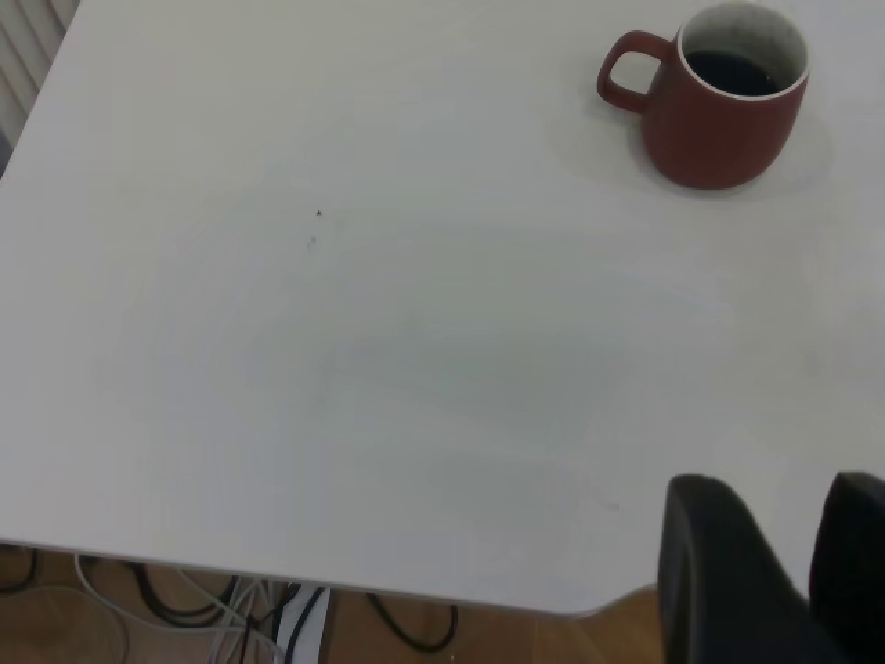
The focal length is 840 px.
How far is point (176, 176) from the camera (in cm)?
58.1
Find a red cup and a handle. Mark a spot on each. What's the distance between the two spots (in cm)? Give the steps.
Red cup: at (711, 137), depth ≈ 52.4 cm
Handle: at (643, 42), depth ≈ 54.7 cm
Difference in the image plane ≈ 7.6 cm
Depth difference = 54.7 - 52.4 = 2.3 cm
Straight-line distance = √(difference in the image plane² + depth difference²) = √(7.6² + 2.3²) = 7.9 cm
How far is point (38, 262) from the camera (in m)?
0.55
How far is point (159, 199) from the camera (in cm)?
57.3
